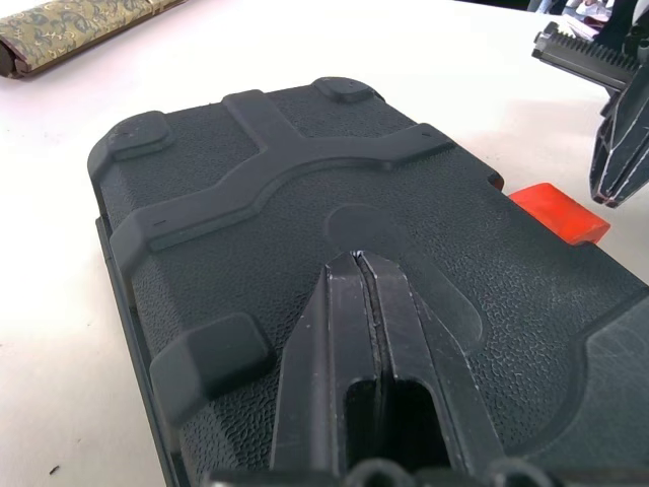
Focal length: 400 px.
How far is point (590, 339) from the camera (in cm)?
10.9
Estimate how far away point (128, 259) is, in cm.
12.7
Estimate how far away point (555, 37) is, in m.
0.193
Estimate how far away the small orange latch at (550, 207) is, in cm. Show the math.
Real size ≈ 3.1 cm
Edges: (524, 189), (598, 240)
Apparent size = √((598 − 524)² + (240 − 189)²) = 90 px
Distance = focal length × real size ÷ apparent size = 400 × 3.1 ÷ 90 = 13.8 cm
